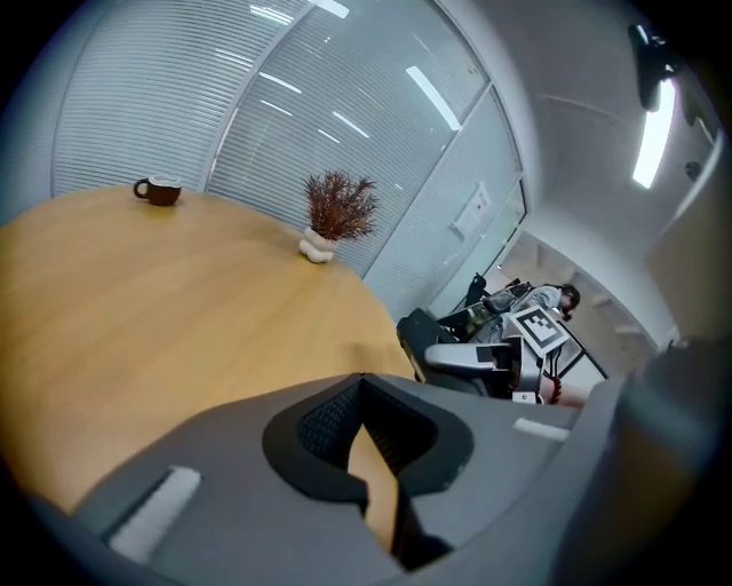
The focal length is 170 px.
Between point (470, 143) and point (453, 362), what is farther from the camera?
point (470, 143)

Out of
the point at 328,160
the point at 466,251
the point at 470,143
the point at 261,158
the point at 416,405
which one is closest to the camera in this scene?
the point at 416,405

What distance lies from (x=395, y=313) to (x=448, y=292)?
2.599 ft

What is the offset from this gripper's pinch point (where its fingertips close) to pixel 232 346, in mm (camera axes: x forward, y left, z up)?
(67, 169, -14)

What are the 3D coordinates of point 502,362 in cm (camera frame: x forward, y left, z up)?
(16.0, -16.0, -8.2)

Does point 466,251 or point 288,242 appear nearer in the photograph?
point 288,242

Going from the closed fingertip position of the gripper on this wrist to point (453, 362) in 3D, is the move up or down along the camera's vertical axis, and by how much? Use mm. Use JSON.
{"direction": "down", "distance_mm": 25}

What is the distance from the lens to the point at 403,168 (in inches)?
33.78

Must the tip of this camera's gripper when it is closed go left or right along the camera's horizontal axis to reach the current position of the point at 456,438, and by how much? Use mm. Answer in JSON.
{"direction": "right", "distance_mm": 24}

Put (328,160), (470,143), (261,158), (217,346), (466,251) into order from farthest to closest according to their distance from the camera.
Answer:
(466,251)
(470,143)
(328,160)
(261,158)
(217,346)

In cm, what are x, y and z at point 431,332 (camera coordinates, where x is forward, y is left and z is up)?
(22.7, -9.4, -5.7)

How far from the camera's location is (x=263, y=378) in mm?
170

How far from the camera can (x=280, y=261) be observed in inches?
15.59

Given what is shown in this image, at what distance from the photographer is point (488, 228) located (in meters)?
1.569

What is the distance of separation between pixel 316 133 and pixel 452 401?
94.9 cm

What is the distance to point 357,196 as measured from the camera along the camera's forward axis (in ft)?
1.269

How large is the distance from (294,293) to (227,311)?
0.446 feet

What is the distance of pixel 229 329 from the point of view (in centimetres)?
19.0

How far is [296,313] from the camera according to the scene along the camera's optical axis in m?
0.288

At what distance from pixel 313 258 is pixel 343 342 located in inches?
11.10

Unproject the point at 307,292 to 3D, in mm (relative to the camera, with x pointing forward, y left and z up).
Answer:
(356, 121, -3)

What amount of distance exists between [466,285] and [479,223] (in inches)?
36.52

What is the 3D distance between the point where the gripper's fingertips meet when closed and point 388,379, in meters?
0.015

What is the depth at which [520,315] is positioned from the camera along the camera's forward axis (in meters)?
0.177

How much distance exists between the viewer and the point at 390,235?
1.121 meters

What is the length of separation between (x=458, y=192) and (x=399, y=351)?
1328 mm

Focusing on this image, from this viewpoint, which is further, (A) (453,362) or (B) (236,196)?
(B) (236,196)
